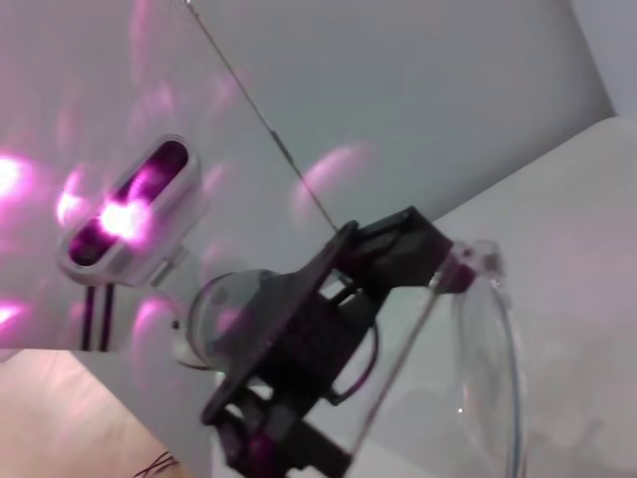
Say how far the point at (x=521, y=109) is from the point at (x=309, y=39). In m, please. 0.277 m
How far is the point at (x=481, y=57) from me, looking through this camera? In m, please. 0.705 m
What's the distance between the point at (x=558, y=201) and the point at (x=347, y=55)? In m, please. 0.284 m
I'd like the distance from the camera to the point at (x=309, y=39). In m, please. 0.655 m
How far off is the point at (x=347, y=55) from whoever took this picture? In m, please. 0.671 m
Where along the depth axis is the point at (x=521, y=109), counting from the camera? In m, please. 0.742 m
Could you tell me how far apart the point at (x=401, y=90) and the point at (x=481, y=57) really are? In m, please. 0.101 m
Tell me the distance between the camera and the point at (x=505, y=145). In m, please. 0.756 m
